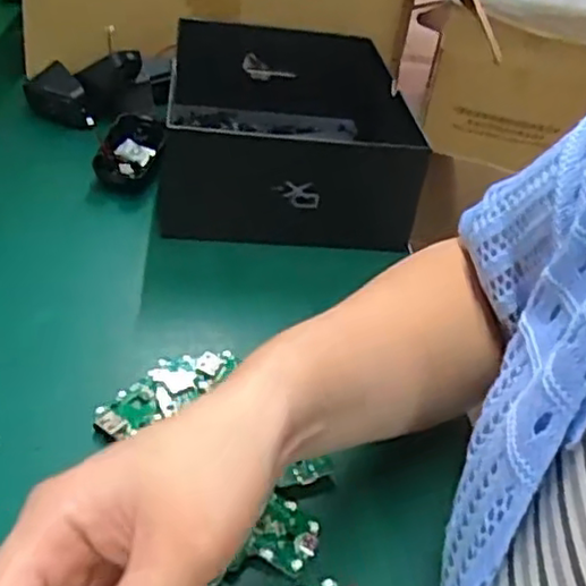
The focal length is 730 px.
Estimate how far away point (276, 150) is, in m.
0.578
